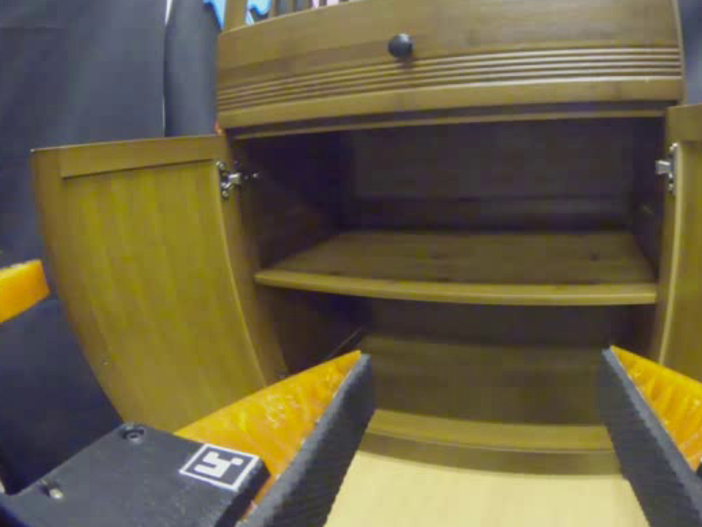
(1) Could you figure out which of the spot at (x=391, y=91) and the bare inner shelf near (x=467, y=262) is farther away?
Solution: the bare inner shelf near (x=467, y=262)
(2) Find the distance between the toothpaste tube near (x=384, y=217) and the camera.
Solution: not found
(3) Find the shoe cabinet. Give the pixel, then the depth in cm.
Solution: (x=454, y=48), 37.4 centimetres
